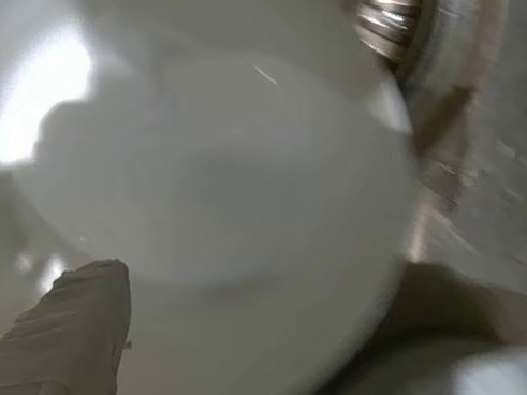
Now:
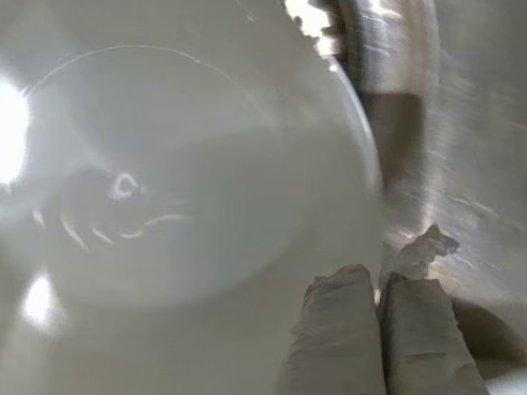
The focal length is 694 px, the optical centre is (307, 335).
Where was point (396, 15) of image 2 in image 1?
out of view
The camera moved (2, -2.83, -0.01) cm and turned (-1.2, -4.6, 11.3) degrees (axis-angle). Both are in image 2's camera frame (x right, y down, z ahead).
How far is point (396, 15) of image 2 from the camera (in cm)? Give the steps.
In image 1: out of view, so can't triangulate
Estimated depth: about 22.6 cm
